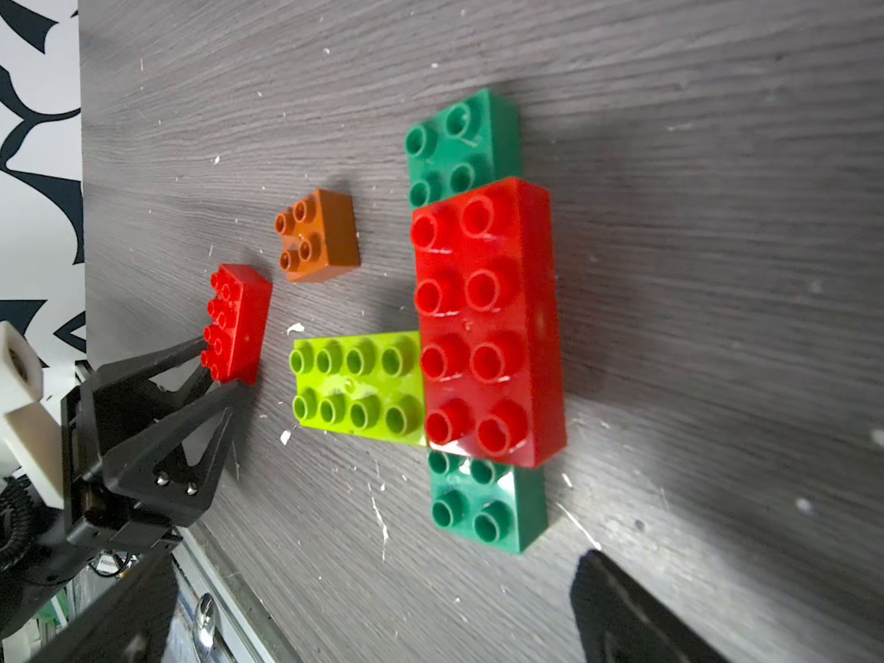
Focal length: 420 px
For a viewer looking at a mirror reflection of this photo, which item sits on the left-hand side, the orange-brown square brick seen at [317, 232] or the dark green lego brick seen at [489, 499]?
The dark green lego brick.
Seen from the camera, which direction should I sweep my arm to get from the orange-brown square brick seen at [317, 232] over to the dark green lego brick seen at [489, 499]: right or left?
Right.
